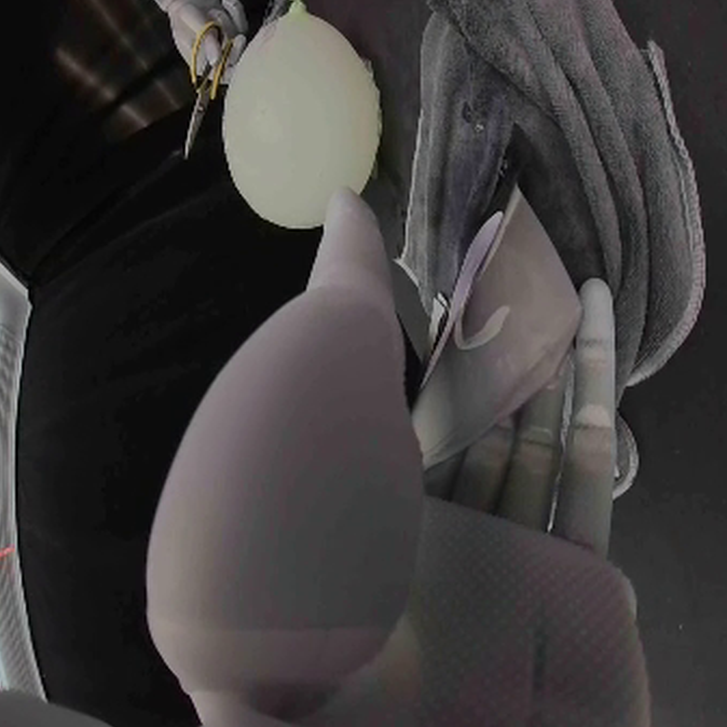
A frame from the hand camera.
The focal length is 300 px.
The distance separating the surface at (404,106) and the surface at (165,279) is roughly 99.9 cm.
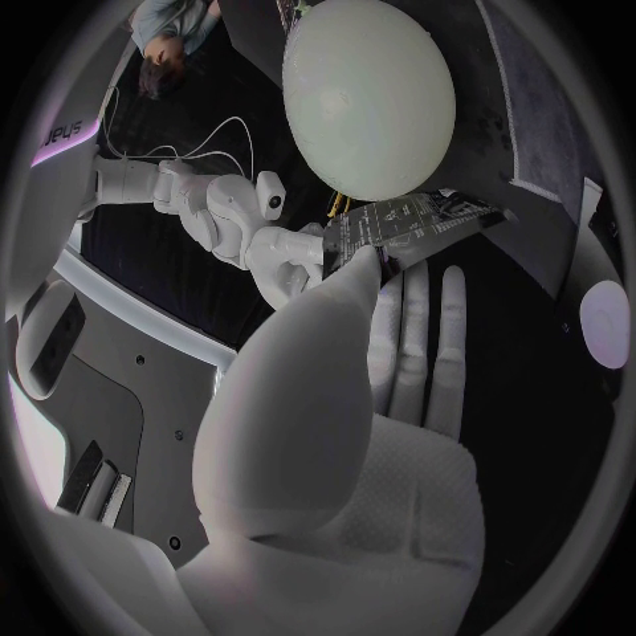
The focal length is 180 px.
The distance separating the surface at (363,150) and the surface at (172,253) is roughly 147.1 cm.
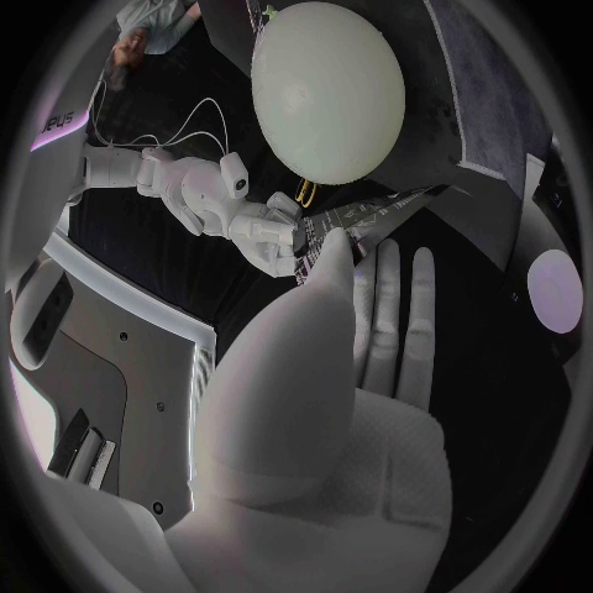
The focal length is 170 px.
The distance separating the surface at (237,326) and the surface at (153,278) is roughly 88.7 cm.
